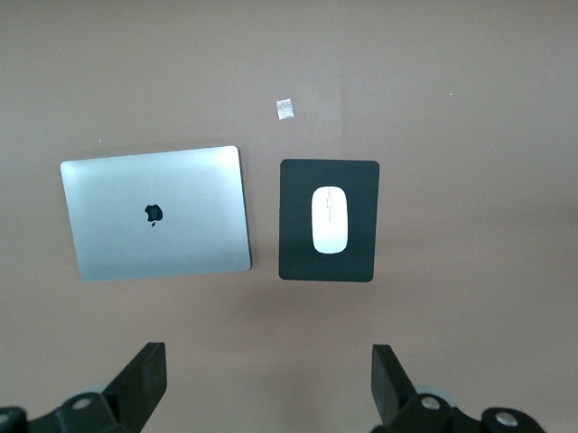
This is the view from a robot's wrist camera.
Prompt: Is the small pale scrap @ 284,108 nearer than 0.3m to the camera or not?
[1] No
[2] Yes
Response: [1]

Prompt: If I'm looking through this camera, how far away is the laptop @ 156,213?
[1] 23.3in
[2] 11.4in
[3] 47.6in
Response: [1]

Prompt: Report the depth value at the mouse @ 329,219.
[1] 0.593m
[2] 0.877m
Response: [1]

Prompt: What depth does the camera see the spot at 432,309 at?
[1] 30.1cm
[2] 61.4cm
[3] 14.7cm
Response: [2]

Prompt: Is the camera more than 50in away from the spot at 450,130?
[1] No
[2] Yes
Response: [1]

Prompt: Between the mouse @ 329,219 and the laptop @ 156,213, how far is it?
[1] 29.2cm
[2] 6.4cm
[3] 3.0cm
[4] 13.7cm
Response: [1]

